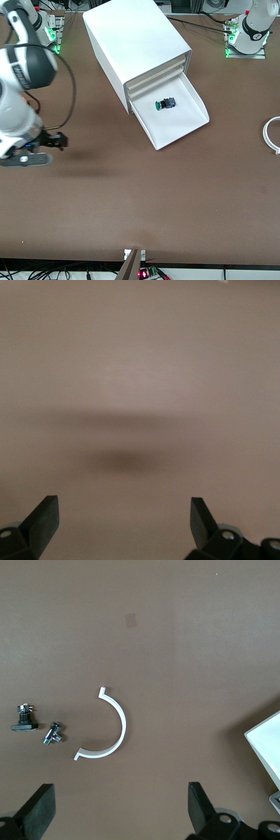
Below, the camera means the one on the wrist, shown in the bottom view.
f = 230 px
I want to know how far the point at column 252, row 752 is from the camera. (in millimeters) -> 569 mm
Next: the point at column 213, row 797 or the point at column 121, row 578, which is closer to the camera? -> The point at column 121, row 578
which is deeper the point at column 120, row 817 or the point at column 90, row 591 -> The point at column 120, row 817
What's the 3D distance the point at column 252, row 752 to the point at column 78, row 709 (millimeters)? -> 450 mm
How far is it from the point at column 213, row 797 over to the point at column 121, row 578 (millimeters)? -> 581 mm
